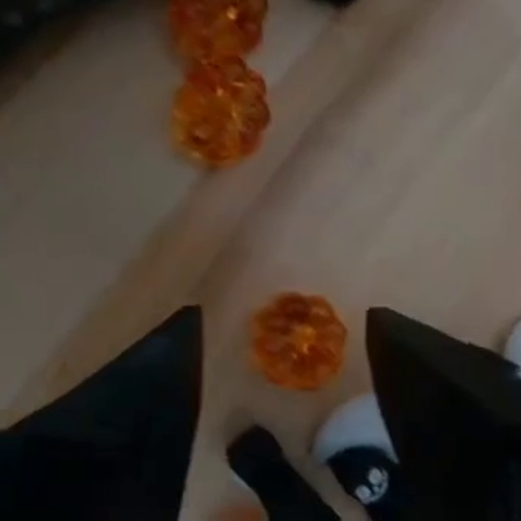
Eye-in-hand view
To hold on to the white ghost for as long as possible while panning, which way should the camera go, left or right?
right
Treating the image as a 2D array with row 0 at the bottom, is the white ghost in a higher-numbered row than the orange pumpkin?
no
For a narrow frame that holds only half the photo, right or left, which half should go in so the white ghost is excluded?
left
